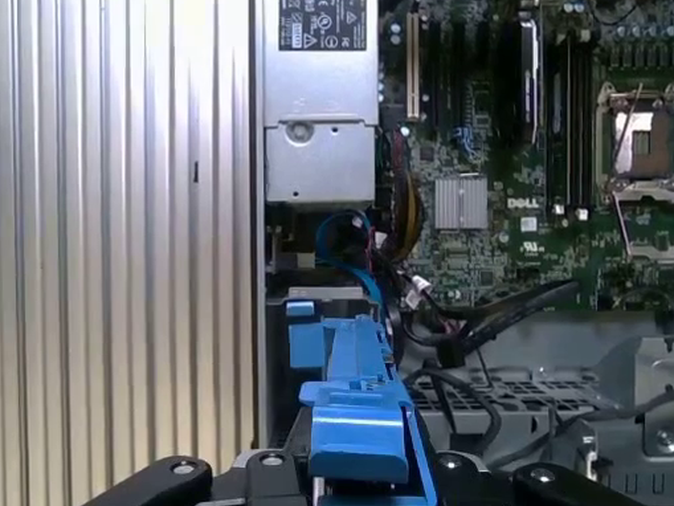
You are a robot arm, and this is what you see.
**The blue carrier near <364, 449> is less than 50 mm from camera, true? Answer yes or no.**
no

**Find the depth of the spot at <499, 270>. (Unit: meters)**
Approximately 0.450 m.

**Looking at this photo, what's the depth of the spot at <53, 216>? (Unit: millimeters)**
Roughly 453 mm.

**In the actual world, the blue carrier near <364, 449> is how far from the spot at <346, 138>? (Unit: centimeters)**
22.2 cm or so.

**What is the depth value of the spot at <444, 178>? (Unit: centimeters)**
44.4 cm, roughly.

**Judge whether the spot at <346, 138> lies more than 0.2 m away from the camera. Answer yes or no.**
yes

